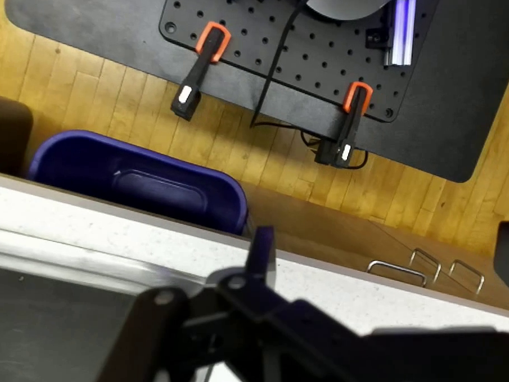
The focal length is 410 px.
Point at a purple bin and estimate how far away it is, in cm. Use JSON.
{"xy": [73, 159], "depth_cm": 82.7}
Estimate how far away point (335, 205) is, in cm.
132.4
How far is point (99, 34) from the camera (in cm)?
43.4
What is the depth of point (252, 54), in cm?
46.9
